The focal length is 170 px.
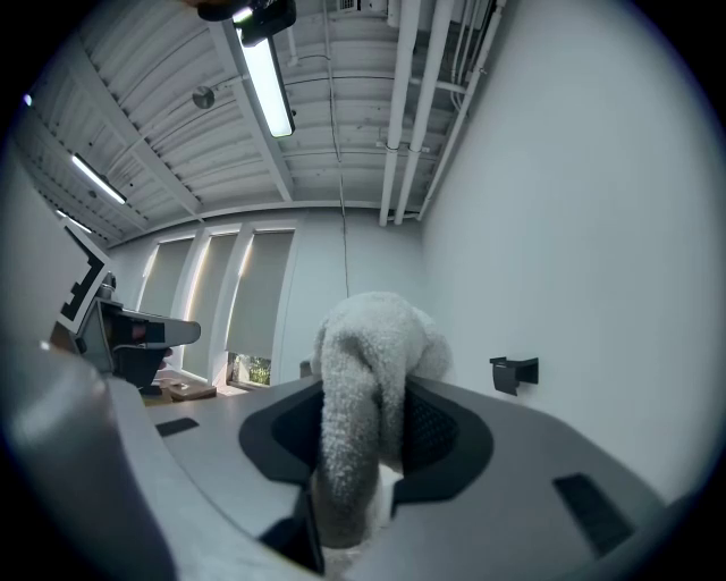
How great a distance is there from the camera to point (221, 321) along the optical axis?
1.61m

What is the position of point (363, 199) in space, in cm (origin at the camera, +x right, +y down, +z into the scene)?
(-5.2, -105.7, 180.0)

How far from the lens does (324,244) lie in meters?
1.87

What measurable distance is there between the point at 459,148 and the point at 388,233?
112.9 cm

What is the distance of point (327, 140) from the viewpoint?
4.158ft

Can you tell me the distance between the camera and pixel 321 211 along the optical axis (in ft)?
6.61

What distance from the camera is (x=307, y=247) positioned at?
1.86 m

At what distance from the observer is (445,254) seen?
4.210ft

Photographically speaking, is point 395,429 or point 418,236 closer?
point 395,429

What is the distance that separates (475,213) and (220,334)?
8.657 ft

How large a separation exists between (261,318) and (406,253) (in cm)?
176.2

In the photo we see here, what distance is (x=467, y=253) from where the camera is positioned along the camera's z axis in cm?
96.4

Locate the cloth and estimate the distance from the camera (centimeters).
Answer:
(366, 397), 7.1 centimeters

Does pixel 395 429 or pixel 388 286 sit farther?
pixel 388 286

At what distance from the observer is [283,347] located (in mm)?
1553

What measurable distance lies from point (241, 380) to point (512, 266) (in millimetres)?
2840

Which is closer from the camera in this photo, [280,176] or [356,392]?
[356,392]

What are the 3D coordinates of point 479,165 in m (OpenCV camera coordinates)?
(0.654, -0.748, 0.761)
